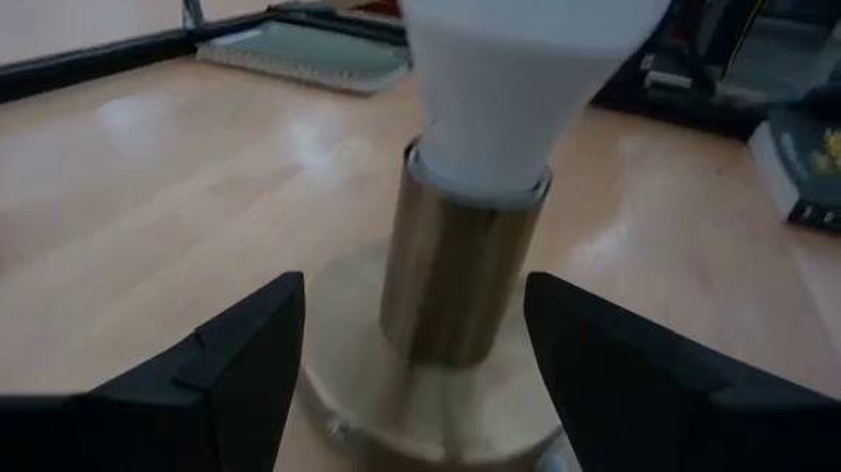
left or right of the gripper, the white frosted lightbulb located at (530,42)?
Right.
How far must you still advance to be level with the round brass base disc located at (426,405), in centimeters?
About 1.7 cm.
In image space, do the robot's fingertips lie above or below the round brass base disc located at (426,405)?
Above.
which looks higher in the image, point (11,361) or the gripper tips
The gripper tips.
